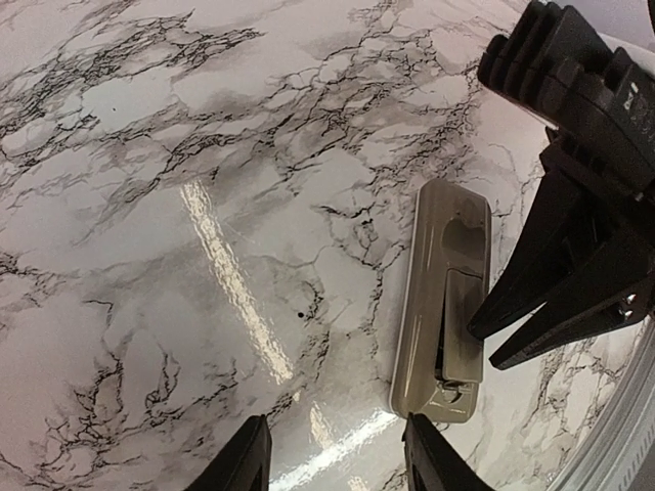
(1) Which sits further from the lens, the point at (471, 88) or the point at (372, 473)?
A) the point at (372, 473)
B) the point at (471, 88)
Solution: B
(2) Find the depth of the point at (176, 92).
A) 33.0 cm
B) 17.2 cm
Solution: B
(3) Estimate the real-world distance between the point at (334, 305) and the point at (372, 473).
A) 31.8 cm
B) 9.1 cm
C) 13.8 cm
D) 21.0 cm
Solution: B
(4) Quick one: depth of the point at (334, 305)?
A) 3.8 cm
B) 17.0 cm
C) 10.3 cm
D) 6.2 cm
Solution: B
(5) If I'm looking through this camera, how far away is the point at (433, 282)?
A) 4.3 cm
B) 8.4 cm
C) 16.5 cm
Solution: C
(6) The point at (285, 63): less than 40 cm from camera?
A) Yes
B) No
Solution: A
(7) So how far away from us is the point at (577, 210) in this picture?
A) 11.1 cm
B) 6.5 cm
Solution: A
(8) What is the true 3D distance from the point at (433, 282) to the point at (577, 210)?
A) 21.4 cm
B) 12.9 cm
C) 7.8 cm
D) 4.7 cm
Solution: C
